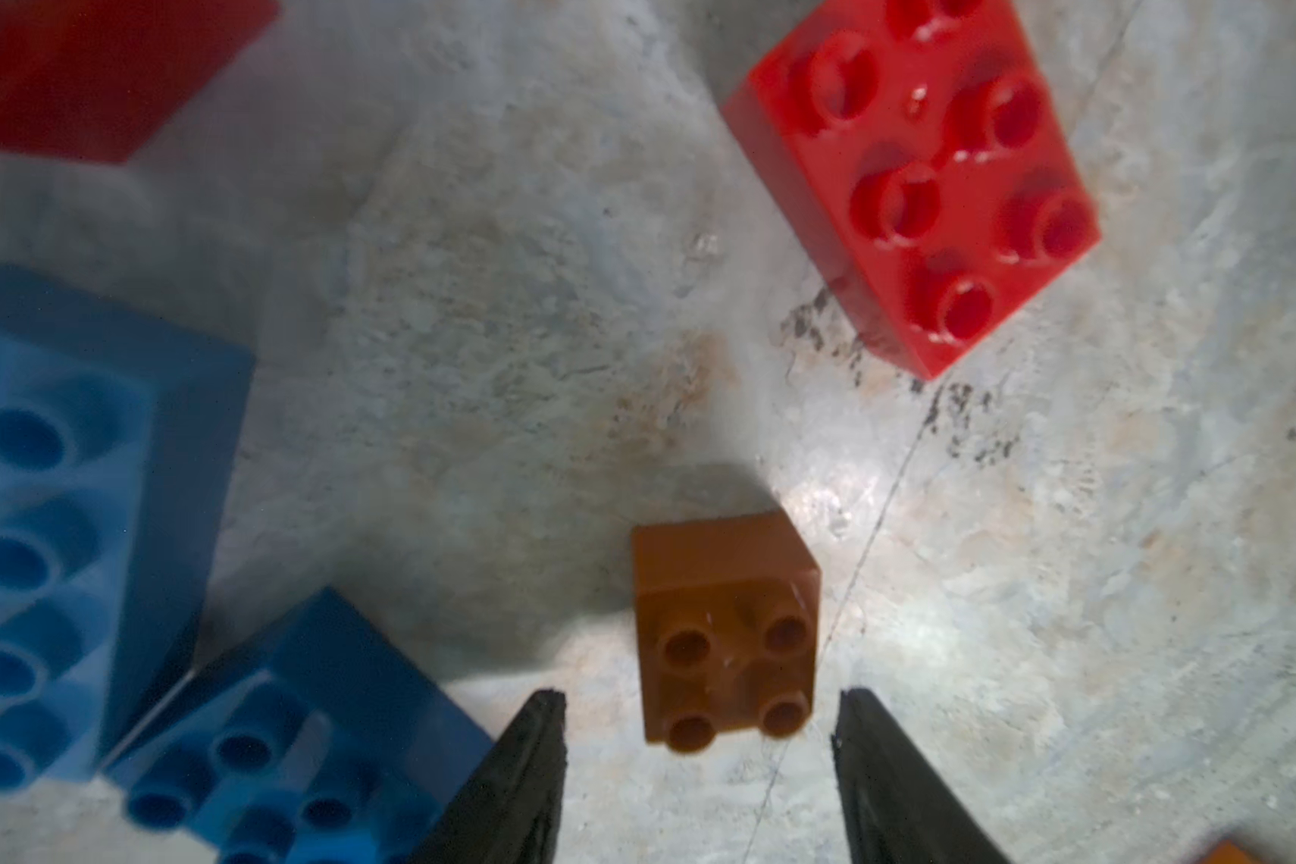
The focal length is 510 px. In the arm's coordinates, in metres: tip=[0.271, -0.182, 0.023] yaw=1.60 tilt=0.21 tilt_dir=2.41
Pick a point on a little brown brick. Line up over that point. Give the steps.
Little brown brick: at (726, 630)
Going straight down, the gripper lands at: (700, 707)
Gap right in the image ≈ 0.005 m
Gap up in the image ≈ 0.020 m
Image right, in the arm's axes = (cos(yaw), sin(yaw)) = (cos(1.60), sin(1.60)) = (-0.029, 1.000)
Image up, in the arm's axes = (-sin(yaw), cos(yaw)) = (-1.000, -0.029)
Move = gap right * image right + gap up * image up = 0.005 * (-0.029, 1.000) + 0.020 * (-1.000, -0.029) = (-0.020, 0.004) m
Goal = tip + move = (0.271, -0.182) + (-0.020, 0.004) = (0.251, -0.178) m
Length of the move = sqrt((-0.020)^2 + 0.004^2) = 0.02040 m
Lined up already (within 0.02 m)? 0.02040 >= 0.02, so no
